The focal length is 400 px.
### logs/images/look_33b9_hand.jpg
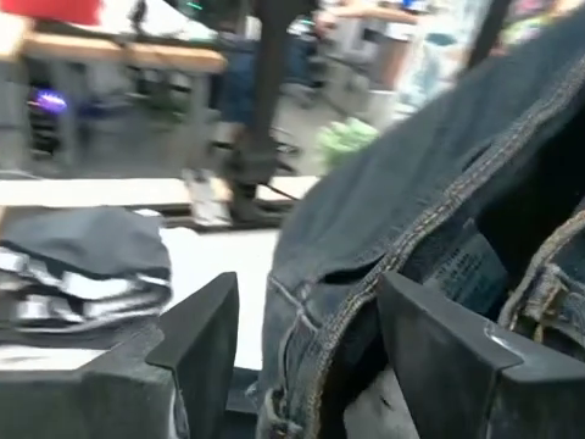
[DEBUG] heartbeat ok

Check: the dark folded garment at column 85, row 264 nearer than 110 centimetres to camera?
yes
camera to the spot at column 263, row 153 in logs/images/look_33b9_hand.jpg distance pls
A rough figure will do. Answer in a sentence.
It's about 59 centimetres away.
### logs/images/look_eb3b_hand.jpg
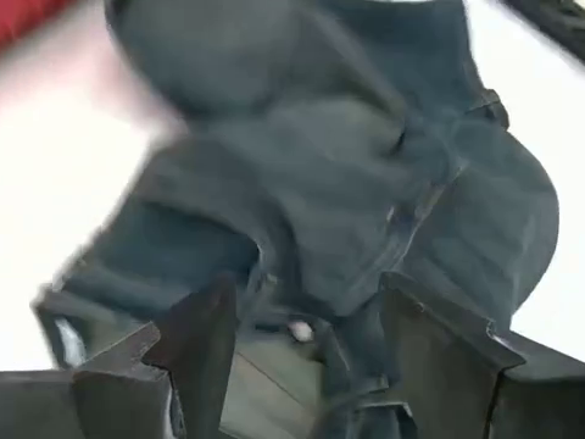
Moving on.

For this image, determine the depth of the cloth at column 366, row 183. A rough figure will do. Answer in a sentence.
It's 34 centimetres away.
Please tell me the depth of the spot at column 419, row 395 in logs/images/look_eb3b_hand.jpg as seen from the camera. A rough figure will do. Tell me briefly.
Looks like 8 centimetres.
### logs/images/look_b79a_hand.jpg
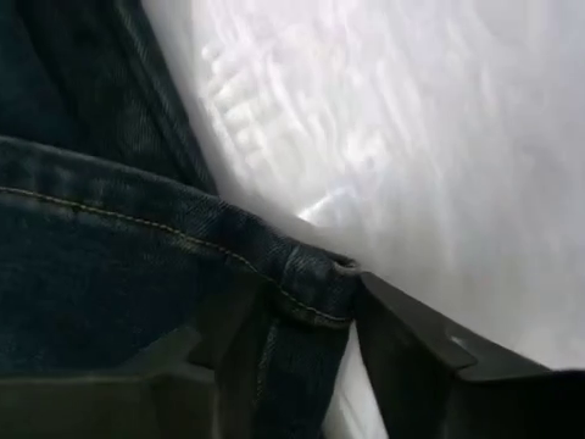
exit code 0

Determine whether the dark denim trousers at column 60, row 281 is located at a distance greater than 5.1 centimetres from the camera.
yes
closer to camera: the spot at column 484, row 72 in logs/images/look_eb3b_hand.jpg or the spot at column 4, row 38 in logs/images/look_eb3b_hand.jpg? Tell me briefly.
Going with the spot at column 4, row 38 in logs/images/look_eb3b_hand.jpg.
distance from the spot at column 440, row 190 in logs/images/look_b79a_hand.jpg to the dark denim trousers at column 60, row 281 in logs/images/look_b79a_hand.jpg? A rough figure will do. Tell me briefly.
Roughly 11 centimetres in a straight line.
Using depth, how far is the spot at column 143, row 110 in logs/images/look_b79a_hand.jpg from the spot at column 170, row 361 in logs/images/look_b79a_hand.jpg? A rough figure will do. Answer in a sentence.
I'd say 9 centimetres.
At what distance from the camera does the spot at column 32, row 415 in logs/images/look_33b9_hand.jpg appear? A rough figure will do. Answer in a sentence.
I'd estimate 4 centimetres.
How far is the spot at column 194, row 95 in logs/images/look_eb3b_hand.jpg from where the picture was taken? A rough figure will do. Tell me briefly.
Close to 35 centimetres.
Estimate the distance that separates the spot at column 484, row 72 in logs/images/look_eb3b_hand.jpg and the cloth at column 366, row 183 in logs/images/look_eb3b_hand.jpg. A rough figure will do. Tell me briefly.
Close to 33 centimetres.
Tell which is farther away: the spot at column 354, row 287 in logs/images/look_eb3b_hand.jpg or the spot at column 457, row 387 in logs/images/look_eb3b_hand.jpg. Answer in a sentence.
The more distant is the spot at column 354, row 287 in logs/images/look_eb3b_hand.jpg.
